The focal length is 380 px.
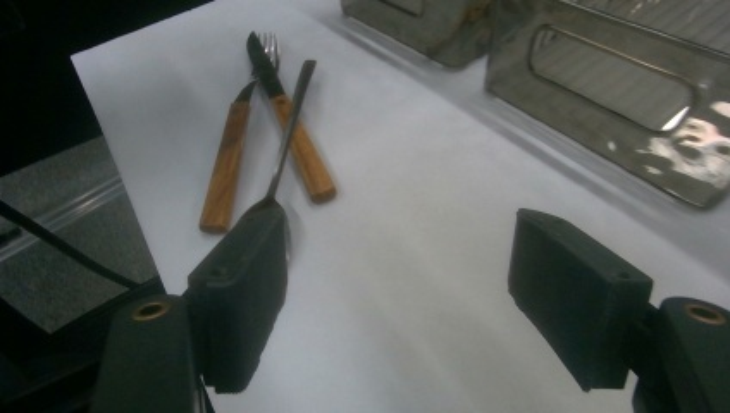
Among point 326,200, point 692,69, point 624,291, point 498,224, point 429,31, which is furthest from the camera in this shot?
point 429,31

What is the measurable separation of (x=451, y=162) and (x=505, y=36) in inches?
3.20

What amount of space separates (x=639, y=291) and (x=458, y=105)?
0.21 m

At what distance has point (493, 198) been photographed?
212mm

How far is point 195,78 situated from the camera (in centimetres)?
31.9

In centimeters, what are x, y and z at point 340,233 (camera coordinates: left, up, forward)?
(1.4, -1.5, 21.1)

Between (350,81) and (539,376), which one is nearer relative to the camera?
(539,376)

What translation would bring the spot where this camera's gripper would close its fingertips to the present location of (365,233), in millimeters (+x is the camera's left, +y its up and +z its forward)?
(8, -8, 96)

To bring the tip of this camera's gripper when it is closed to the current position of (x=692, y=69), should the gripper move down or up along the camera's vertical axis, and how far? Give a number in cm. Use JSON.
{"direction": "up", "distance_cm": 6.4}

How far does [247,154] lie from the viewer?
258mm

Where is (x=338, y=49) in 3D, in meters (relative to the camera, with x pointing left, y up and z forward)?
(0.022, 0.136, 0.321)

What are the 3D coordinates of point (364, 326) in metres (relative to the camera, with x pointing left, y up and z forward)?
(0.000, -0.057, 0.178)

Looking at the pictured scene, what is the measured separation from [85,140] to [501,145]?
4.528 ft

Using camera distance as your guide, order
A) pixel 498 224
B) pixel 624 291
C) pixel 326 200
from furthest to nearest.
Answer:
pixel 326 200 > pixel 498 224 > pixel 624 291

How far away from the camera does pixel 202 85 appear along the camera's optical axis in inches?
12.31

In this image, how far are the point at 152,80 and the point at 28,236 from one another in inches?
44.75

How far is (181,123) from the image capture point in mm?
286

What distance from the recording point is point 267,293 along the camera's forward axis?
8.5 centimetres

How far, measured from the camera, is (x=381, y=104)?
27.3 cm

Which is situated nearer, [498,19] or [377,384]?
[377,384]

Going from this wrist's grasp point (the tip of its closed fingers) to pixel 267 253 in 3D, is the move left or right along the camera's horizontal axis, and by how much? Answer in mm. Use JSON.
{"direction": "left", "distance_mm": 31}

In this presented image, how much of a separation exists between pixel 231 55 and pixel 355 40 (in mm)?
112

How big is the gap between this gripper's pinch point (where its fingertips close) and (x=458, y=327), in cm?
8.5

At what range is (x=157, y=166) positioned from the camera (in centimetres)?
26.2

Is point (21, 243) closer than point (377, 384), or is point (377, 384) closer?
point (377, 384)

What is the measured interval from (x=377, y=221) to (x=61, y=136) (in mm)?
1358

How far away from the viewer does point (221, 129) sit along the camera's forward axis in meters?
0.28
